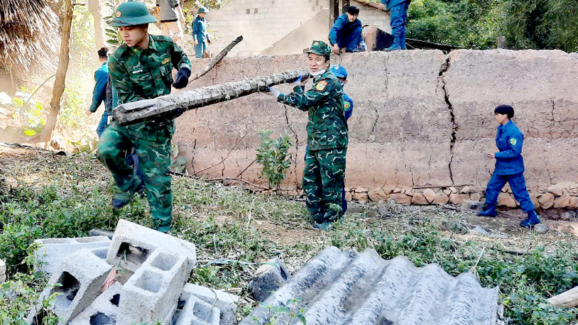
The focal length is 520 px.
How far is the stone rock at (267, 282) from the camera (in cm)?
310.9
